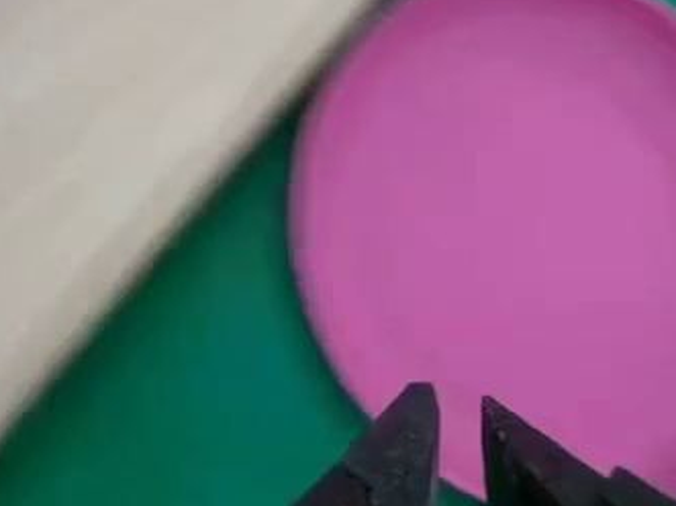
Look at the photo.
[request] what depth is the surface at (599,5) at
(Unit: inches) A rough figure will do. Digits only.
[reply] 9
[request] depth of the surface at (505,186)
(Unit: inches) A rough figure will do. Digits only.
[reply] 9
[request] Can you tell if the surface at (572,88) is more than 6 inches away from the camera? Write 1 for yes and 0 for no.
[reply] 1
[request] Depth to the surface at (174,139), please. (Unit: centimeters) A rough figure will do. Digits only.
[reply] 18
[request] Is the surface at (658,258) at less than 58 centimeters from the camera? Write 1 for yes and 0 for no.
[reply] 1
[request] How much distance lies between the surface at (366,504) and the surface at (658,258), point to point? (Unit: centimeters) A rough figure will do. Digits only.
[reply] 21
